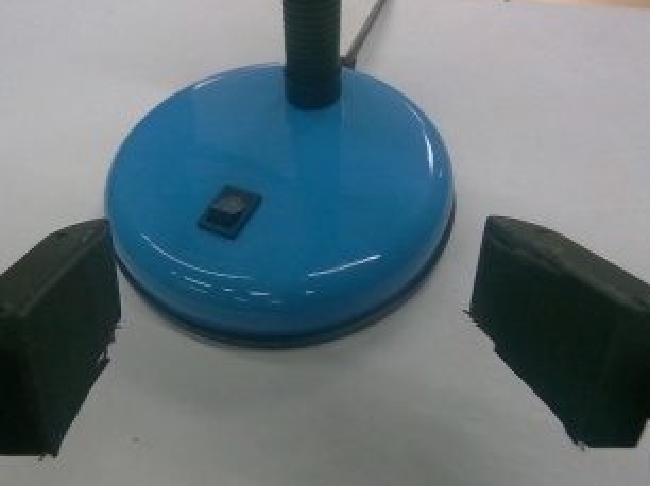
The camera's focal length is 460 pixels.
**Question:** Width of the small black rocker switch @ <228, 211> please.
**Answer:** 1.5 centimetres.

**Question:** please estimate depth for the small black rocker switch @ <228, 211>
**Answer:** 16.2 centimetres.

